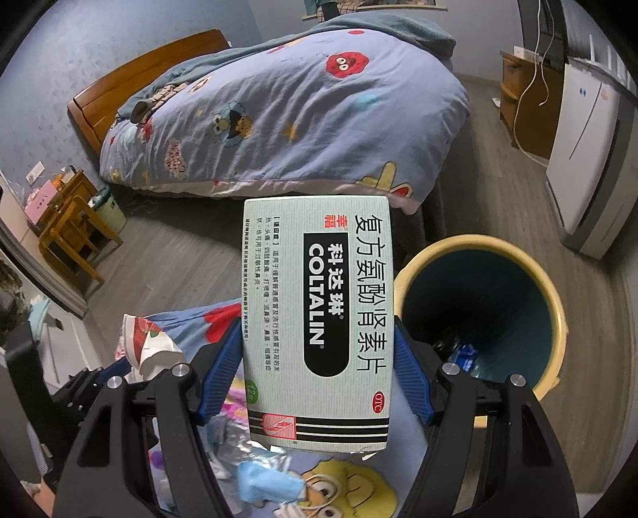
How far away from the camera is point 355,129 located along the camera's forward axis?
0.307 metres

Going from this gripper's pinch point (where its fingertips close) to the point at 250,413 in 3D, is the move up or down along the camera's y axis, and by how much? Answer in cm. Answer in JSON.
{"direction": "down", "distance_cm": 3.9}

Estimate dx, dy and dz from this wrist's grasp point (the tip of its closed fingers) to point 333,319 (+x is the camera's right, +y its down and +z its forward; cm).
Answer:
(0.6, -1.1, -2.7)

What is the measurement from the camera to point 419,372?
0.249 feet

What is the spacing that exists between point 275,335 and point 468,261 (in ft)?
1.074

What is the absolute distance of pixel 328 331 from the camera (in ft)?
0.335

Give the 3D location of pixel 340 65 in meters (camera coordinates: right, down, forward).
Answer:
(0.043, -0.341, 0.326)

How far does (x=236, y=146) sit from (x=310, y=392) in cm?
57.8

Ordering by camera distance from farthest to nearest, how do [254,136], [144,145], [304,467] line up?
[144,145], [254,136], [304,467]

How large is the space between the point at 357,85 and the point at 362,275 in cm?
33.5

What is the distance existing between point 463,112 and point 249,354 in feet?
1.255

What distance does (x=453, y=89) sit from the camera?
0.247m

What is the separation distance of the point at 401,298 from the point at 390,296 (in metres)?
0.194

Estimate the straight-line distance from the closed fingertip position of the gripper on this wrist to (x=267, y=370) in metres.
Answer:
0.038

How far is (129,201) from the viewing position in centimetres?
134.6

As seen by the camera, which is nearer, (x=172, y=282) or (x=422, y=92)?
(x=422, y=92)

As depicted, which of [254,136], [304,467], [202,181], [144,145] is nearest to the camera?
[304,467]

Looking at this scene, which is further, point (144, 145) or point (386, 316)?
point (144, 145)

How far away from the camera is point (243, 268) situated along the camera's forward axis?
11.1cm

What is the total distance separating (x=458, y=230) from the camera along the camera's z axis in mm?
635

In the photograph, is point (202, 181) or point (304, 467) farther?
point (202, 181)

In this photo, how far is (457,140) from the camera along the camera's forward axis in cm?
94.1

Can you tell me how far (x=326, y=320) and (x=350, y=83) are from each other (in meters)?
0.363

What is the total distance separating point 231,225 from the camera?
869mm

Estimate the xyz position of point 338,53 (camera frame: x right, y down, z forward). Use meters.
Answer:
(0.042, -0.379, 0.327)

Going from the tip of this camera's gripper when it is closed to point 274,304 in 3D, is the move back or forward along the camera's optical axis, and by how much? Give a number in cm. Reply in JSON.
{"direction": "back", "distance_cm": 2.3}

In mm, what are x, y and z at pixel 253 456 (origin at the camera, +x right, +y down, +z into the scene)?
(-74, 232, 215)
